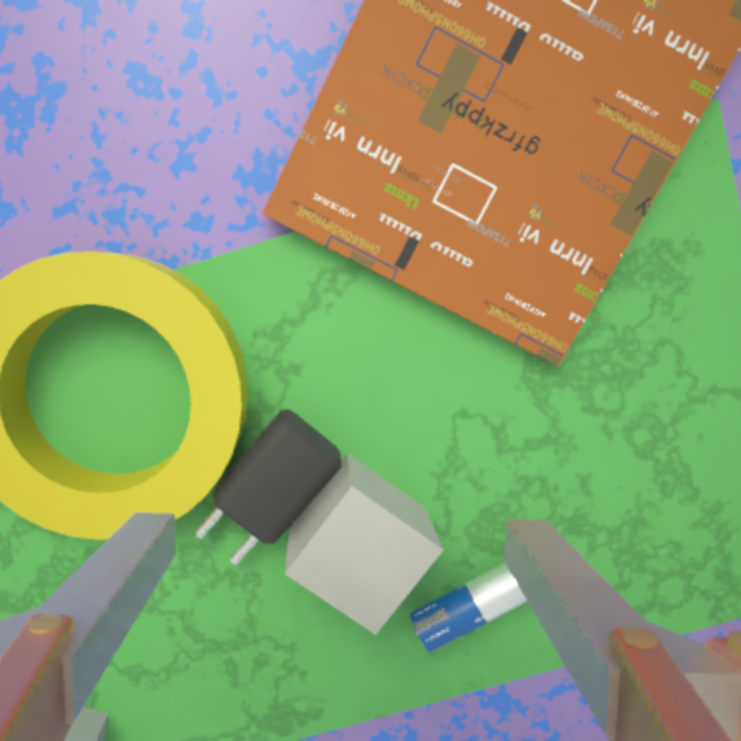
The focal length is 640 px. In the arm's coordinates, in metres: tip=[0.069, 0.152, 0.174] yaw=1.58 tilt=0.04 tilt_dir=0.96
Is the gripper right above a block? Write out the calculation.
Block: pixel (362, 545)
Where the gripper would land: (329, 410)
Offset right in the picture ≈ 0.013 m
Offset up in the picture ≈ -0.043 m
Picture right, in the arm's axes = (cos(yaw), sin(yaw)) = (cos(1.58), sin(1.58)) = (-0.009, 1.000)
Picture up, in the arm's axes = (-sin(yaw), cos(yaw)) = (-1.000, -0.009)
Move = offset right · picture right + offset up · picture up = 0.013 · (-0.009, 1.000) + (-0.043) · (-1.000, -0.009) = (0.043, 0.013) m
Target = tip + move = (0.069, 0.152) + (0.043, 0.013) = (0.112, 0.165) m
Length of the move = √(0.043² + 0.013²) = 0.045 m
Lined up (within 0.02 m)? 0.045 ≥ 0.02, so no
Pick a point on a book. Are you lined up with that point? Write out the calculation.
Book: pixel (505, 147)
Where the gripper would land: (329, 410)
Offset right in the picture ≈ 0.068 m
Offset up in the picture ≈ 0.107 m
Picture right, in the arm's axes = (cos(yaw), sin(yaw)) = (cos(1.58), sin(1.58)) = (-0.009, 1.000)
Picture up, in the arm's axes = (-sin(yaw), cos(yaw)) = (-1.000, -0.009)
Move = offset right · picture right + offset up · picture up = 0.068 · (-0.009, 1.000) + 0.107 · (-1.000, -0.009) = (-0.108, 0.067) m
Target = tip + move = (0.069, 0.152) + (-0.108, 0.067) = (-0.039, 0.219) m
Length of the move = √((-0.108)² + 0.067²) = 0.127 m
Lined up (within 0.02 m)? 0.127 ≥ 0.02, so no
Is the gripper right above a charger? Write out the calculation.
Charger: pixel (274, 480)
Where the gripper would land: (329, 410)
Offset right in the picture ≈ -0.022 m
Offset up in the picture ≈ -0.025 m
Picture right, in the arm's axes = (cos(yaw), sin(yaw)) = (cos(1.58), sin(1.58)) = (-0.009, 1.000)
Picture up, in the arm's axes = (-sin(yaw), cos(yaw)) = (-1.000, -0.009)
Move = offset right · picture right + offset up · picture up = -0.022 · (-0.009, 1.000) + (-0.025) · (-1.000, -0.009) = (0.025, -0.022) m
Target = tip + move = (0.069, 0.152) + (0.025, -0.022) = (0.094, 0.130) m
Length of the move = √(0.025² + (-0.022)²) = 0.033 m
Lined up (within 0.02 m)? 0.033 ≥ 0.02, so no
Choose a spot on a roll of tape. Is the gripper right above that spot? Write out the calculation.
Roll of tape: pixel (10, 422)
Where the gripper would land: (329, 410)
Offset right in the picture ≈ -0.129 m
Offset up in the picture ≈ -0.002 m
Picture right, in the arm's axes = (cos(yaw), sin(yaw)) = (cos(1.58), sin(1.58)) = (-0.009, 1.000)
Picture up, in the arm's axes = (-sin(yaw), cos(yaw)) = (-1.000, -0.009)
Move = offset right · picture right + offset up · picture up = -0.129 · (-0.009, 1.000) + (-0.002) · (-1.000, -0.009) = (0.003, -0.129) m
Target = tip + move = (0.069, 0.152) + (0.003, -0.129) = (0.072, 0.023) m
Length of the move = √(0.003² + (-0.129)²) = 0.129 m
Lined up (within 0.02 m)? 0.129 ≥ 0.02, so no
